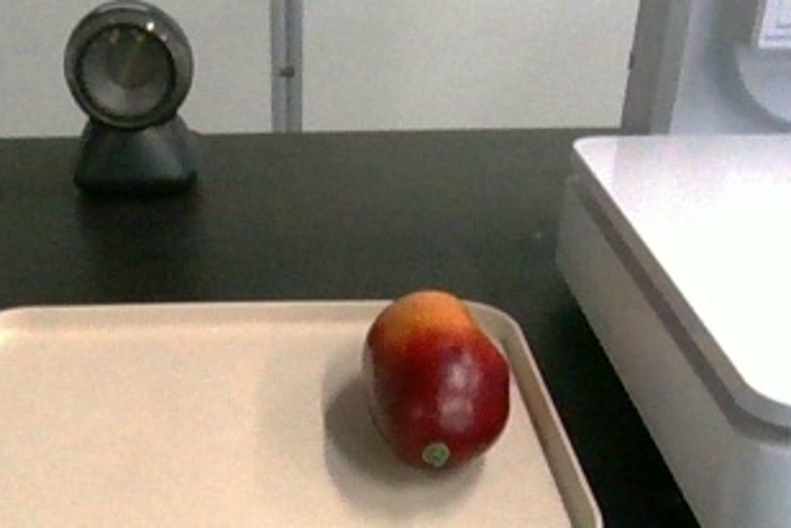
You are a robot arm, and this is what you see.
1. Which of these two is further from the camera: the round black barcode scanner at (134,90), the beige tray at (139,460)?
The round black barcode scanner
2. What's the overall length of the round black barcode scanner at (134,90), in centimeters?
Approx. 13.4 cm
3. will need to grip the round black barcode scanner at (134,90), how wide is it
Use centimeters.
Approx. 8.1 cm
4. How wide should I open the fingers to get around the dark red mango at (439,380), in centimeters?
Approx. 6.1 cm
